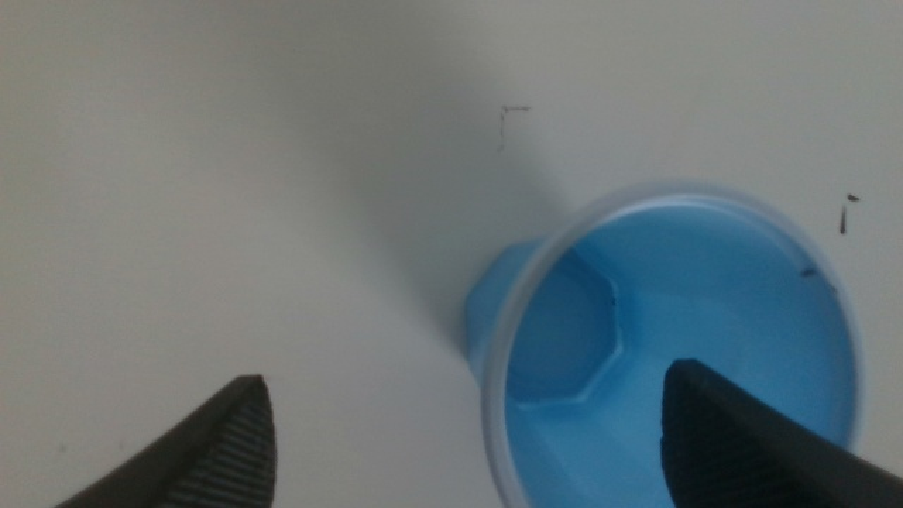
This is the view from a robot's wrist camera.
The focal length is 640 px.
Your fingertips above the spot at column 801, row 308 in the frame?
no

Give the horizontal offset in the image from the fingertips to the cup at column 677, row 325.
55 millimetres right

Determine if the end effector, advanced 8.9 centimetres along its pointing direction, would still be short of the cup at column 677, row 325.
no

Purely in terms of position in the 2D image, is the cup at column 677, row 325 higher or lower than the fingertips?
higher

